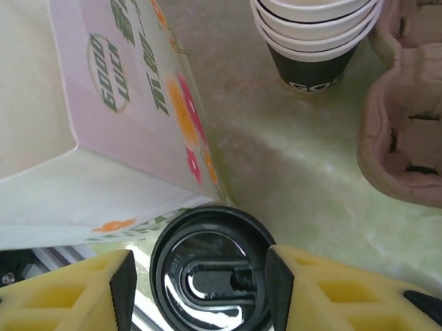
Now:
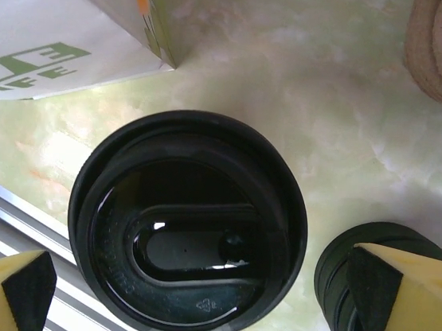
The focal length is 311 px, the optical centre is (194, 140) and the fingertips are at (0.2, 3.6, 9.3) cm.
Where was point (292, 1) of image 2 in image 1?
[292, 134]
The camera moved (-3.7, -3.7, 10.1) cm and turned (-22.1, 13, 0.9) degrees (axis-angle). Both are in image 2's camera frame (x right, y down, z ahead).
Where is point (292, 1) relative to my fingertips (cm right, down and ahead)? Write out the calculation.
Match in image 1: (292, 134)
Lens distortion: small
With the camera's turn undone = (292, 134) rotated by (22.1, -13, -0.9) degrees = (222, 8)
Parallax in x = 222 - 292 = -70 px
Pixels from centre = 222 - 194 = 28 px
Depth = (focal length * move right - pixels from centre * move ahead) / parallax = (311 * (-3.7) - 28 * 10.1) / (-70) = (-1150.7 - 282.8) / (-70) = -1433.5 / (-70) = 20.5 cm
Right of the camera = (x - centre x) * depth / focal length = (292 - 194) * 20.5 / 311 = 6.5 cm
Down from the camera = (y - centre y) * depth / focal length = (1 - 140) * 20.5 / 311 = -9.2 cm
Offset = (right, down, depth) - fingertips = (6.5, -9.2, 20.5) - (0.2, 3.6, 9.3) = (6.3, -12.8, 11.2) cm
Between the fingers? no
